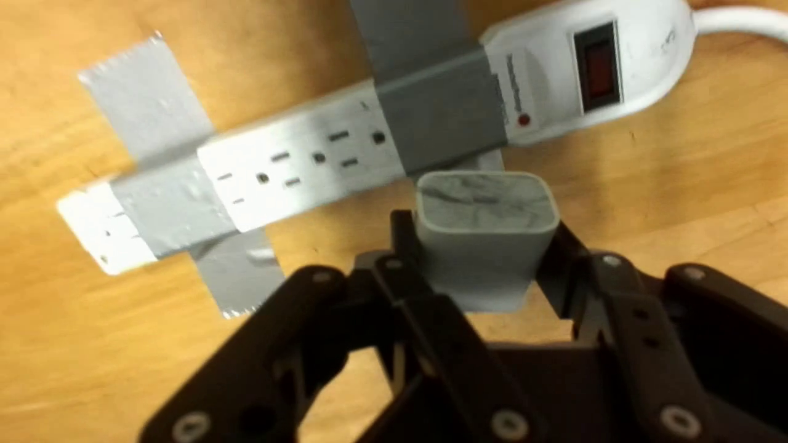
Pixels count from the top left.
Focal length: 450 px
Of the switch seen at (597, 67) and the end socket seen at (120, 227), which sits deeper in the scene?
the end socket
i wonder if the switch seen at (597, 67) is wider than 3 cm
no
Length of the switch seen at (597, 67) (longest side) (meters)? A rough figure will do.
~0.03 m
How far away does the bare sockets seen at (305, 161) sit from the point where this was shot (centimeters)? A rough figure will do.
~20 cm
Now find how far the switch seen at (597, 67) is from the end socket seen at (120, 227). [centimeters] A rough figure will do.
~23 cm
